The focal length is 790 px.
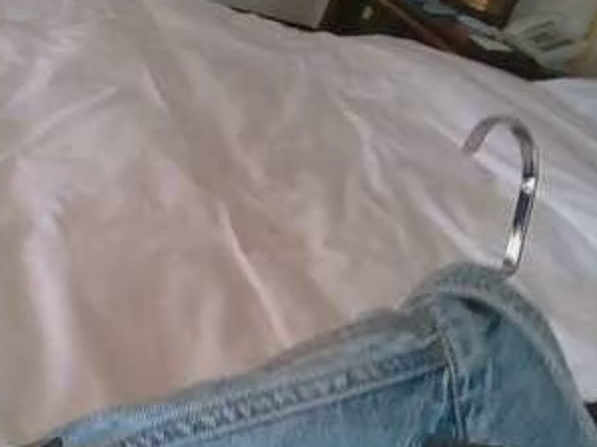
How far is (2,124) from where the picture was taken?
2.706 feet

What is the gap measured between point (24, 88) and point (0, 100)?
0.171 ft

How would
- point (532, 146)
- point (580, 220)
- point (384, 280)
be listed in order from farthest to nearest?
point (532, 146) > point (580, 220) > point (384, 280)

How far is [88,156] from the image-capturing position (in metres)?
0.822

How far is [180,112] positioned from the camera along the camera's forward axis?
102.4cm

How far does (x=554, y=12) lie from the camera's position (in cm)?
257.7

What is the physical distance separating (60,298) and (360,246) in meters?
0.389

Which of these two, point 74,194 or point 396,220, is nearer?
point 74,194

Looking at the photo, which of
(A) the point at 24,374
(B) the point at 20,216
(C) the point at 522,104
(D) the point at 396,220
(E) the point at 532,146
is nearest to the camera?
(A) the point at 24,374

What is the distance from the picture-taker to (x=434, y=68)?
1660 millimetres

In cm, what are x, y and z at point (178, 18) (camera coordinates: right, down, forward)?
(-21.3, -35.9, 139.3)

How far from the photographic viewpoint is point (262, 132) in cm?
108.5

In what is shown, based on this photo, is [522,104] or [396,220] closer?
[396,220]

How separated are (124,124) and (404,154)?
20.04 inches

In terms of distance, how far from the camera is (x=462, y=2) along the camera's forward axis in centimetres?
275.1

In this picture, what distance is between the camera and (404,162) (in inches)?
48.30

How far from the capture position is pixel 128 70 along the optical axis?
1.061 meters

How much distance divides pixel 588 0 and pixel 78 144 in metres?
2.263

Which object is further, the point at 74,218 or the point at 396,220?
the point at 396,220

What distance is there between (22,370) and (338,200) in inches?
20.85

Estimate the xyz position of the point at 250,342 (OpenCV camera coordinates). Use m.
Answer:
(-0.041, 0.100, 0.661)

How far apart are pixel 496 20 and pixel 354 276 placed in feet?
6.798

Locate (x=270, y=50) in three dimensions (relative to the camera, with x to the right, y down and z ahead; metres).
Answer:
(-0.055, -0.319, 1.486)
